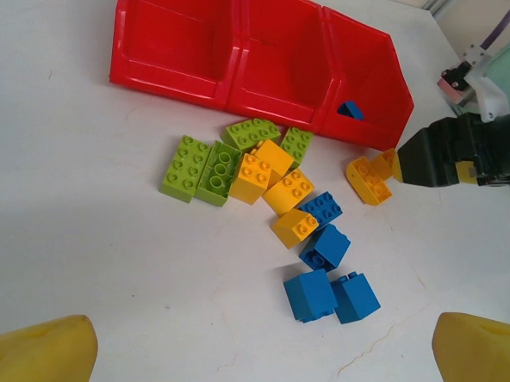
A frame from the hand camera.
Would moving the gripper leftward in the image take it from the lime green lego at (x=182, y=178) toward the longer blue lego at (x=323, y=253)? no
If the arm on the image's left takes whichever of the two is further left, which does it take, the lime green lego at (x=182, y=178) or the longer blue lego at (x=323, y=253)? the lime green lego
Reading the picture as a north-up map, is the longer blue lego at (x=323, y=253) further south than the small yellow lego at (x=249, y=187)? yes
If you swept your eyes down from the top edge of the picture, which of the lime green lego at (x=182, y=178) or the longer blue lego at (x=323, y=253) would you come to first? the lime green lego
